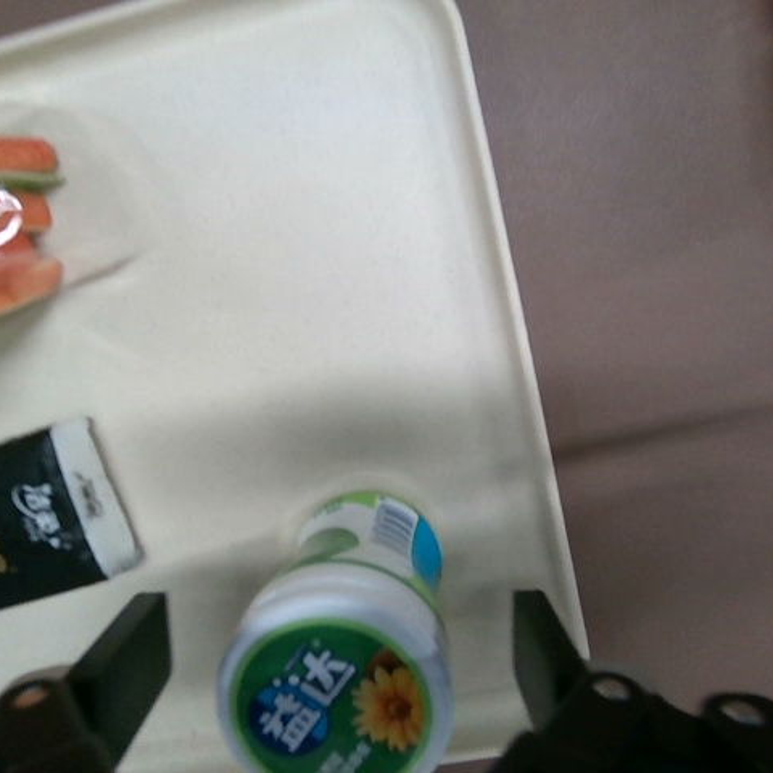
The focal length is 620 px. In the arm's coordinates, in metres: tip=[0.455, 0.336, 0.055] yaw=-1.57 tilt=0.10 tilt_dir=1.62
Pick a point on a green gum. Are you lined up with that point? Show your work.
Green gum: pixel (337, 677)
Spot straight below the gripper: (346, 600)
Gap right in the image ~ 0.001 m
Gap up in the image ~ -0.009 m
Image right, in the arm's axes = (cos(yaw), sin(yaw)) = (cos(-1.57), sin(-1.57)) = (0.001, -1.000)
Image up, in the arm's axes = (-sin(yaw), cos(yaw)) = (1.000, 0.001)
Move = gap right * image right + gap up * image up = 0.001 * (0.001, -1.000) + (-0.009) * (1.000, 0.001) = (-0.009, -0.001) m
Goal = tip + move = (0.455, 0.336) + (-0.009, -0.001) = (0.446, 0.335) m
Length of the move = sqrt((-0.009)**2 + (-0.001)**2) = 0.009 m
Lined up (within 0.02 m)? 0.009 < 0.02, so yes
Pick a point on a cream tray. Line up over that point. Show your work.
Cream tray: pixel (314, 321)
Spot straight below the gripper: (346, 600)
Gap right in the image ~ -0.019 m
Gap up in the image ~ 0.068 m
Image right, in the arm's axes = (cos(yaw), sin(yaw)) = (cos(-1.57), sin(-1.57)) = (0.001, -1.000)
Image up, in the arm's axes = (-sin(yaw), cos(yaw)) = (1.000, 0.001)
Move = gap right * image right + gap up * image up = -0.019 * (0.001, -1.000) + 0.068 * (1.000, 0.001) = (0.068, 0.019) m
Goal = tip + move = (0.455, 0.336) + (0.068, 0.019) = (0.523, 0.355) m
Length of the move = sqrt(0.068**2 + 0.019**2) = 0.071 m
Lined up before moving (within 0.02 m)? 0.071 >= 0.02, so no
